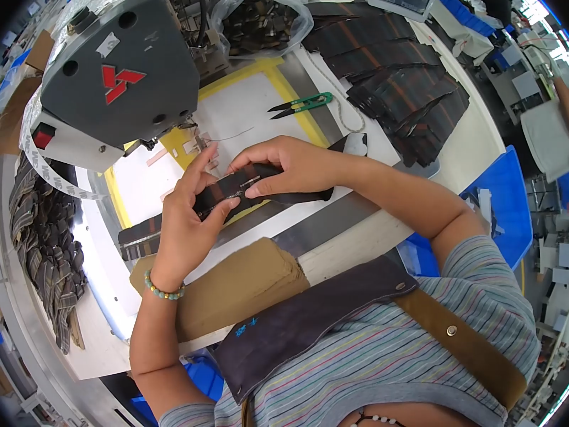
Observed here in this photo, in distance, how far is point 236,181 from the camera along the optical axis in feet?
0.83

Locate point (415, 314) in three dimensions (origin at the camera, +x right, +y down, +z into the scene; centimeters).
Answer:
(13.2, 10.0, 17.5)

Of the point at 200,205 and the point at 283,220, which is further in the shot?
the point at 283,220

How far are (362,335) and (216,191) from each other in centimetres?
22.3

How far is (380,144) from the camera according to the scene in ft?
1.05

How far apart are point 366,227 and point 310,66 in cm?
29.4

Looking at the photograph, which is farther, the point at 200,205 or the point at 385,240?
the point at 385,240

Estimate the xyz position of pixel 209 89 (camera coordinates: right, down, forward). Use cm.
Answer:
(-12.6, -20.8, 31.0)

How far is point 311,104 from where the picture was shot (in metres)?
0.32

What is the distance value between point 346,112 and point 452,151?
0.817 ft

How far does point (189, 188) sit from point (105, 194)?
0.24m

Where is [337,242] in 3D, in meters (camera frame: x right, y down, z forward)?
(0.082, 0.044, 0.328)

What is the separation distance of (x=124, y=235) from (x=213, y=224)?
0.20 m

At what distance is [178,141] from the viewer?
275mm

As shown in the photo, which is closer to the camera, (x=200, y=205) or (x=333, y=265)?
(x=200, y=205)

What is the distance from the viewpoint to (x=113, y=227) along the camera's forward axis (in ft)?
0.96

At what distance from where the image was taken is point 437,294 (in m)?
0.19

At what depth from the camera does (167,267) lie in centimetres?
21.4

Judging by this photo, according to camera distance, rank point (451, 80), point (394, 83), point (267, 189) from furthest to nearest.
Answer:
point (451, 80)
point (394, 83)
point (267, 189)

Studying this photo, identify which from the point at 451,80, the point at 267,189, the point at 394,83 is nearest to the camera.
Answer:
the point at 267,189

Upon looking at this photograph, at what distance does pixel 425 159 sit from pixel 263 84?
30.6cm

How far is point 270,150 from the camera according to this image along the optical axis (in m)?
0.24

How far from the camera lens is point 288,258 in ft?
1.01
